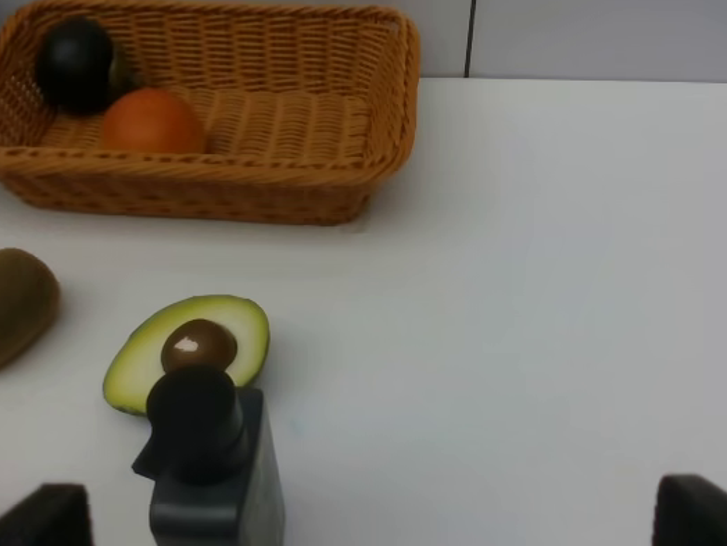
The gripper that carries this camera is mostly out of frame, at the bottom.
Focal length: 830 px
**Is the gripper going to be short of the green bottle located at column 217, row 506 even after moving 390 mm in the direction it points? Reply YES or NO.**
NO.

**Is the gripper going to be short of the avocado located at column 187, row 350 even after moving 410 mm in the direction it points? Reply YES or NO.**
NO.

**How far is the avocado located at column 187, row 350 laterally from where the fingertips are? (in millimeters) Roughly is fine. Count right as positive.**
-85

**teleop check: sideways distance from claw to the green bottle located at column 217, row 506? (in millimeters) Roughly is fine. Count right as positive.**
-51

